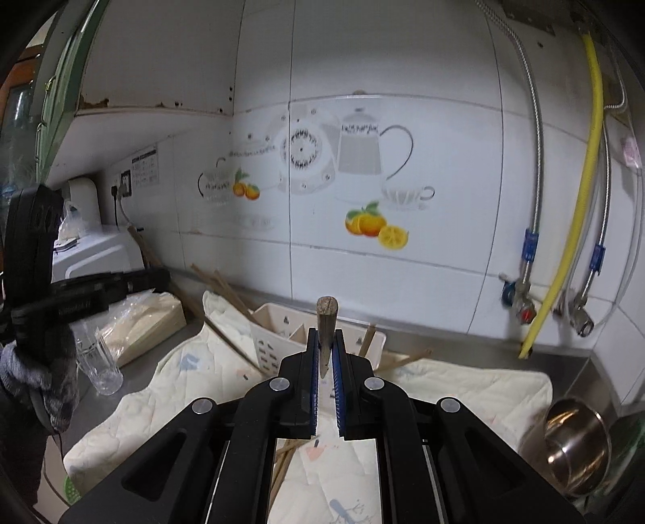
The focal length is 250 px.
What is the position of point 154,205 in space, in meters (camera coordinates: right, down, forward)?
(-0.466, -0.191, 0.559)

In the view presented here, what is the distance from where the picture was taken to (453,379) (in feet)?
1.17

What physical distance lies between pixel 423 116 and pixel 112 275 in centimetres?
39.6

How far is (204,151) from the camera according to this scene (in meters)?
0.43

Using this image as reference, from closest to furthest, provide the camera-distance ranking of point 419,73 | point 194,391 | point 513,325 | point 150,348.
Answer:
point 419,73 < point 513,325 < point 194,391 < point 150,348

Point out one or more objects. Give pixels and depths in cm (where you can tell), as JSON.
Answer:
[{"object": "chopstick", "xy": [325, 323]}, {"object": "cloth-covered counter", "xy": [464, 386], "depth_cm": 34.7}, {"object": "white tiled kitchen wall", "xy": [402, 282], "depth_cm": 38.0}]

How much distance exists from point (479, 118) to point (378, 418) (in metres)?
0.37

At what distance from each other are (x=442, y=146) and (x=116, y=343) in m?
0.71

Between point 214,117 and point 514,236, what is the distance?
532mm

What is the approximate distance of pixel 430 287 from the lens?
36.5 cm

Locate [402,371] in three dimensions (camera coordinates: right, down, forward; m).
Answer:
(0.139, 0.167, 0.390)

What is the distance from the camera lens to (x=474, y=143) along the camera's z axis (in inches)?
10.23

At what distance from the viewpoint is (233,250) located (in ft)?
1.62

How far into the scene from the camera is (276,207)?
0.42 meters

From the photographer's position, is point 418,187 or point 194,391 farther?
point 194,391

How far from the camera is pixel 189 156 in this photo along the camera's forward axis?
45.1 cm

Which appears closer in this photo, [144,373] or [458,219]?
[458,219]

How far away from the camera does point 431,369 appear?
1.223 ft
